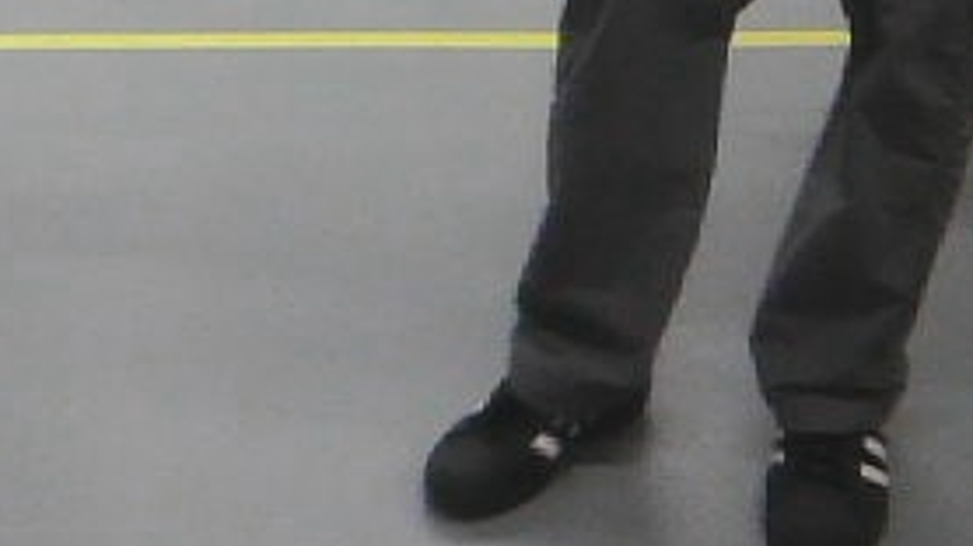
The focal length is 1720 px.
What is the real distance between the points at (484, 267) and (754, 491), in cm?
49.7
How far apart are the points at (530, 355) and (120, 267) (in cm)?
61.8
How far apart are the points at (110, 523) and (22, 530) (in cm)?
8.0
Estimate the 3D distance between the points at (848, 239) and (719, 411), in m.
0.306
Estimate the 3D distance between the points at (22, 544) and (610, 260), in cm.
58.2
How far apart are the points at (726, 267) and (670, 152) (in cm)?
52.4
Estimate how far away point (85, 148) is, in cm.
232.0
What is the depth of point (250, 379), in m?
1.795
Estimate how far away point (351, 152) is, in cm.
227.8
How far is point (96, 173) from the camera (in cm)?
228.1
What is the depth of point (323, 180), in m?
2.200
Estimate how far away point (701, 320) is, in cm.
182.8
